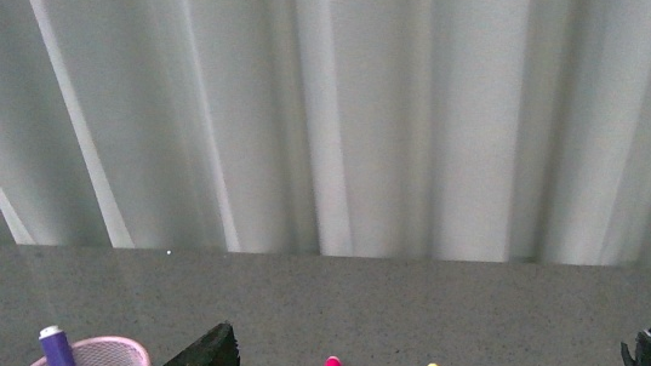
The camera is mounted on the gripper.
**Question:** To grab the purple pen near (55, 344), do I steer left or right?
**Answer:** left

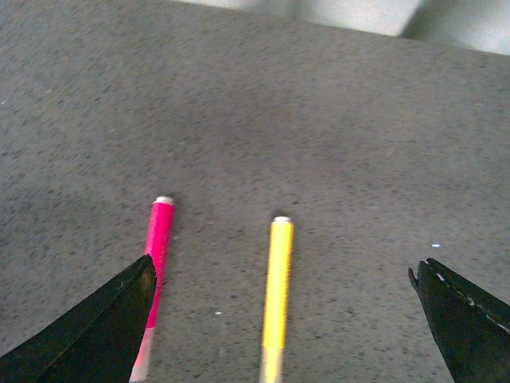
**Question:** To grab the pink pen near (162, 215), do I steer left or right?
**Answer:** left

